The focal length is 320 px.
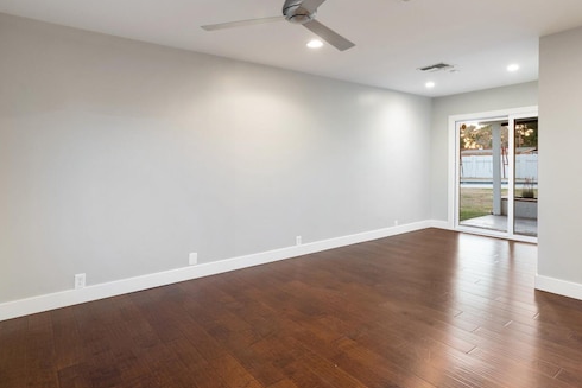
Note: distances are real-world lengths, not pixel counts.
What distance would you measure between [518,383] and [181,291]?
2.85 meters

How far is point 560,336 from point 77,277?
4117 millimetres

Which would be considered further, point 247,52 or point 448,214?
point 448,214

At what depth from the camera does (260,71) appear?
4203 millimetres

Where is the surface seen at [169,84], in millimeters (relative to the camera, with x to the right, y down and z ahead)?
(-1366, -1226, 3474)

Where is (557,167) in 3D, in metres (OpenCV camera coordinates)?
(2.68, -0.28, 3.42)

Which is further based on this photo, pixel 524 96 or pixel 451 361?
pixel 524 96

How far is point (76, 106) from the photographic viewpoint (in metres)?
2.95

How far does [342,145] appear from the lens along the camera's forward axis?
529 centimetres

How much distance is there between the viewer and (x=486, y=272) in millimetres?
4140

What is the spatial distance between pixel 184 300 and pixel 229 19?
270 cm

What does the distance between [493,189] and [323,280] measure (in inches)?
202

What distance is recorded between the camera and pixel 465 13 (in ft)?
9.46

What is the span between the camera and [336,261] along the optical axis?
4517 millimetres

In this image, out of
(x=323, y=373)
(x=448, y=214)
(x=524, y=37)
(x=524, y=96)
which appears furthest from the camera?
(x=448, y=214)

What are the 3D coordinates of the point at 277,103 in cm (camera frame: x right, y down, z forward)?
(-20, -126, 440)

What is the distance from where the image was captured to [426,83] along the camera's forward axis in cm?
551

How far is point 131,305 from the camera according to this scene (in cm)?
306

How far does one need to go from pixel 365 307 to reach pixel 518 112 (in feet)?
15.4

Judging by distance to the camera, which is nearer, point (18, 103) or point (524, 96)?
point (18, 103)

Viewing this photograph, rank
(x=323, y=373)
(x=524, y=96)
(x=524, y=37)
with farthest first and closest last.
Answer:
(x=524, y=96) > (x=524, y=37) > (x=323, y=373)

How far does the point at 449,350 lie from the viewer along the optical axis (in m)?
2.42

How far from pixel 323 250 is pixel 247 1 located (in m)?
3.59
